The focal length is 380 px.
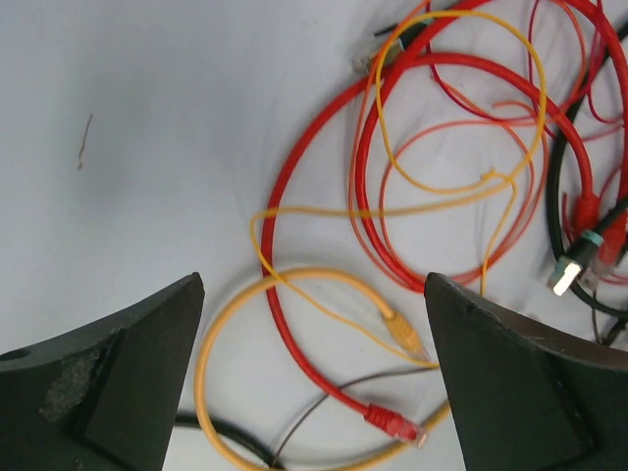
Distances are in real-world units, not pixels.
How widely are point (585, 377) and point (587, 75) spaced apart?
228 mm

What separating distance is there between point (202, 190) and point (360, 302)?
10.9 cm

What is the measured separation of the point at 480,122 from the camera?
214mm

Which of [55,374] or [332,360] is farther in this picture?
[332,360]

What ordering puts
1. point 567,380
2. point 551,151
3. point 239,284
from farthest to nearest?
point 551,151 > point 239,284 > point 567,380

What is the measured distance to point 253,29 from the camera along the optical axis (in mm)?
174

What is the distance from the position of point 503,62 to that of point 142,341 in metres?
0.221

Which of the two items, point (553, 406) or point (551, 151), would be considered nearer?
point (553, 406)

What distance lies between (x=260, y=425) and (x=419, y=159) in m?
0.182

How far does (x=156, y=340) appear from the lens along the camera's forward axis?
0.106 meters

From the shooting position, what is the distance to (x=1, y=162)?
163 millimetres

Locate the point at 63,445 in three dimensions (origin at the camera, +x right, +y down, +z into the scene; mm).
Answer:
(-46, 38, 69)

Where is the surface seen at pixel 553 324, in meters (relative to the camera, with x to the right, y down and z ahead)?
(0.168, 0.061, 0.270)

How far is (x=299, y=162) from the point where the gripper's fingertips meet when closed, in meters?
0.073

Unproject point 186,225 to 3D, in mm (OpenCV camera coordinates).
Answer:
(-65, -6, 189)

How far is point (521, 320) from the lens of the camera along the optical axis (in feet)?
0.317

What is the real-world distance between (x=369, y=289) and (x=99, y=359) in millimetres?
156

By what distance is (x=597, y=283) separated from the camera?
0.872 feet

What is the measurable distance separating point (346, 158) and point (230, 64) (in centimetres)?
7.2

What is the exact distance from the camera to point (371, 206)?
21.2 cm

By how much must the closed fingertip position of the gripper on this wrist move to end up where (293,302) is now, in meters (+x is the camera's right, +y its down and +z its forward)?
(-0.011, 0.018, 0.066)

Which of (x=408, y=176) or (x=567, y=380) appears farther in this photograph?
(x=408, y=176)

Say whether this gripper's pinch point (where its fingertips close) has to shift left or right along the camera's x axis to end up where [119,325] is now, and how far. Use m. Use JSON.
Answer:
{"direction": "left", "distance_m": 0.047}

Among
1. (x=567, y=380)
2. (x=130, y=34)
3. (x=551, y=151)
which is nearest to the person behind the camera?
(x=567, y=380)

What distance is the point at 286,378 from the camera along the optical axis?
227 mm

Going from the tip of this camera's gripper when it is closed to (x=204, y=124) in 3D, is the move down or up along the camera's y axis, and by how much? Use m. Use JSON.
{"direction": "up", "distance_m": 0.071}

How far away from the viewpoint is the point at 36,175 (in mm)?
168
